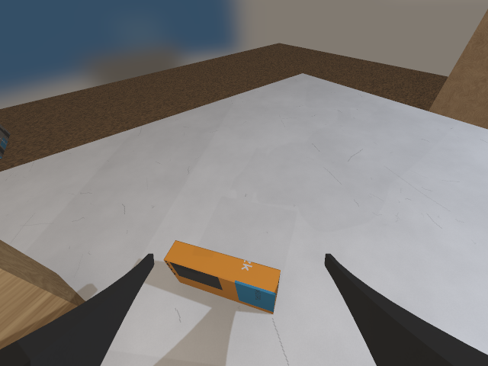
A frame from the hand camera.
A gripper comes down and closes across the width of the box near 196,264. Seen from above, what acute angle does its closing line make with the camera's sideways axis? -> about 69°
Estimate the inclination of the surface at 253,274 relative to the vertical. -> about 90°
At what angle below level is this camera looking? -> about 44°
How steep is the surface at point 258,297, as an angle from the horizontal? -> about 90°
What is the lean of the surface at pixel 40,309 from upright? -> about 0°
